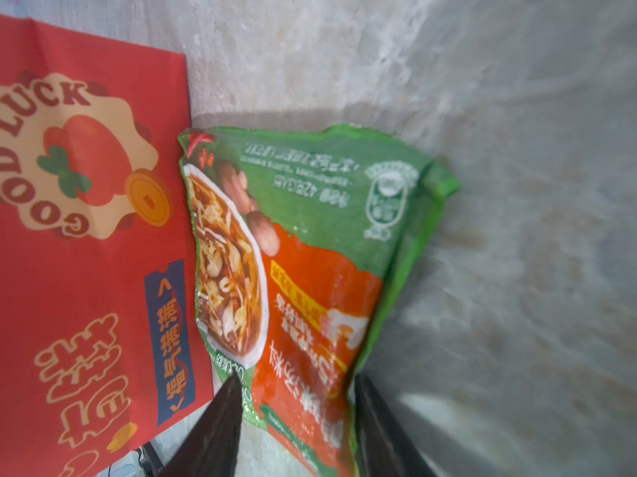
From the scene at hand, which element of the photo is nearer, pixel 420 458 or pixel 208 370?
pixel 420 458

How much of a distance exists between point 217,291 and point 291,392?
0.181ft

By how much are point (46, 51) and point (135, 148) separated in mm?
39

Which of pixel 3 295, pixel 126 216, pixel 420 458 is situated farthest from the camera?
pixel 126 216

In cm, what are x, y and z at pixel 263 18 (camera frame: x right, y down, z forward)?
(-1.9, -7.2, 9.1)

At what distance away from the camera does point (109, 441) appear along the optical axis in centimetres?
12.6

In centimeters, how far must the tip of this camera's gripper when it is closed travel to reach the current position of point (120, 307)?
8.9

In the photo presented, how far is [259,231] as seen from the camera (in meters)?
0.09

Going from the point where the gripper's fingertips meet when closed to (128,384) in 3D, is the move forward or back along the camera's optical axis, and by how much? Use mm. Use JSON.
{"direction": "forward", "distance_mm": 34}

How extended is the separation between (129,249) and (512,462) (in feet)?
0.49

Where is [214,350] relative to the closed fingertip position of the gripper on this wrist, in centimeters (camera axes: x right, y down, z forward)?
(-4.4, 0.2, 3.8)

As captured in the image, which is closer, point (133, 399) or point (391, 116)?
point (391, 116)

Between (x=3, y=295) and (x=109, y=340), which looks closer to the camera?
(x=3, y=295)

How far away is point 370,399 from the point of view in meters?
0.08

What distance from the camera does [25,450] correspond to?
0.316 ft

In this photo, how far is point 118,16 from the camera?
165 millimetres

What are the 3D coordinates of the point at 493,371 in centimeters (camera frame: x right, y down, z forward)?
(4.2, 3.1, 6.9)

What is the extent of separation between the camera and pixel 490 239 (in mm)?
64

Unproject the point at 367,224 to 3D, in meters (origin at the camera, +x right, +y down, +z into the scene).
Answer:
(0.011, -0.003, 0.066)

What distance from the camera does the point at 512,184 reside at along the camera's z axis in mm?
59

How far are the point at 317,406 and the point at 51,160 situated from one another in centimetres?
12.4

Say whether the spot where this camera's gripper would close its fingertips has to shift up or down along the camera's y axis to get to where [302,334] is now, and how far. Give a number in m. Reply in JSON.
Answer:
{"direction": "up", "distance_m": 0.022}

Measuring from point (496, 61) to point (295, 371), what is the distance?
0.303 ft

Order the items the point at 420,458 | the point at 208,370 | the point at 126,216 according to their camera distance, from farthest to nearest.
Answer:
the point at 208,370, the point at 126,216, the point at 420,458

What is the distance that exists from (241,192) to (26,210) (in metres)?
0.08

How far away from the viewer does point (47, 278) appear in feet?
0.31

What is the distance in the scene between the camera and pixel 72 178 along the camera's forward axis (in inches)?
3.77
